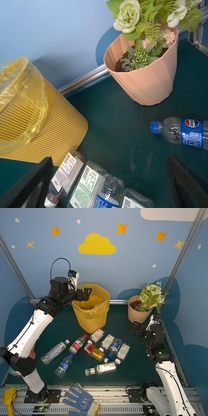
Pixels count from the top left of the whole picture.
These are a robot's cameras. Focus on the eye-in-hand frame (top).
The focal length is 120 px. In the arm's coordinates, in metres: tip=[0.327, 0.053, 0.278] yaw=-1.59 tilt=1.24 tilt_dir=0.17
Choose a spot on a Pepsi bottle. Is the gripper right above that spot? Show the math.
Pepsi bottle: at (194, 133)
Going straight down, the gripper lands at: (158, 190)
Gap right in the picture ≈ 0.106 m
Gap up in the picture ≈ 0.082 m
Picture right, in the arm's axes = (cos(yaw), sin(yaw)) = (cos(-1.59), sin(-1.59)) = (-0.019, -1.000)
Picture up, in the arm's axes = (-sin(yaw), cos(yaw)) = (1.000, -0.019)
Move = gap right · picture right + gap up · picture up = 0.106 · (-0.019, -1.000) + 0.082 · (1.000, -0.019) = (0.080, -0.108) m
Target = tip + move = (0.327, 0.053) + (0.080, -0.108) = (0.407, -0.055) m
Length of the move = √(0.080² + (-0.108)²) = 0.134 m
Lined up (within 0.02 m)? 0.134 ≥ 0.02, so no
